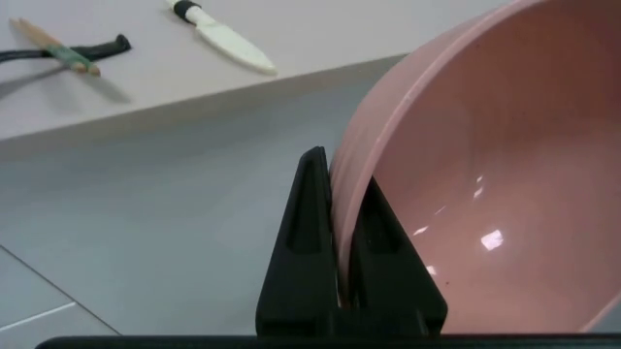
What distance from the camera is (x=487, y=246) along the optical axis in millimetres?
159

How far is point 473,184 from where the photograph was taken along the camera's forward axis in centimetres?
16.0

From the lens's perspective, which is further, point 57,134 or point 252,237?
point 252,237

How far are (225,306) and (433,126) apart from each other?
1.678 ft

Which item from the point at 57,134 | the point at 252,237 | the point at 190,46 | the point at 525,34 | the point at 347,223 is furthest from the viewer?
the point at 252,237

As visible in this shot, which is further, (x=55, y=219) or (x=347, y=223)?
(x=55, y=219)

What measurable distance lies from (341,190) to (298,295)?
0.03 metres

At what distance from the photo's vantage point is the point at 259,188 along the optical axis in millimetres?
384

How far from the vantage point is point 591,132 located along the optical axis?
0.14 metres

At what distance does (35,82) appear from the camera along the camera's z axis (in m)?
0.26

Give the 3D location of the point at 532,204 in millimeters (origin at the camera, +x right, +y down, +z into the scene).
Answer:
(109, 12, 155)

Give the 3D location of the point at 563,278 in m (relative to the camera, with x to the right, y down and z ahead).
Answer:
(0.118, 0.046, 0.146)

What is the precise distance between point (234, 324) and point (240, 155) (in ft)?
1.36

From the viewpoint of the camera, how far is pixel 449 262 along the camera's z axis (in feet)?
0.52

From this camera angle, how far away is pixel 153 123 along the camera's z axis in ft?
0.85

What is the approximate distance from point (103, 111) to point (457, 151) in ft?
0.81

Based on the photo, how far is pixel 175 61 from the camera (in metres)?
0.30

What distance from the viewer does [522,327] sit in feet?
0.47

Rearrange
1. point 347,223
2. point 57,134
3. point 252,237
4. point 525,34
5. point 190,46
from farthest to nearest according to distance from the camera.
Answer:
point 252,237 → point 190,46 → point 57,134 → point 525,34 → point 347,223

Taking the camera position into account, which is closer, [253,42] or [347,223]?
[347,223]

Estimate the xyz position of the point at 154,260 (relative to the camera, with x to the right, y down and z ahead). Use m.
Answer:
(-0.192, 0.100, 0.392)

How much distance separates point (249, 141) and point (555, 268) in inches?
10.39

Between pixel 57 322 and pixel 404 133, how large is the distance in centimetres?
48.2
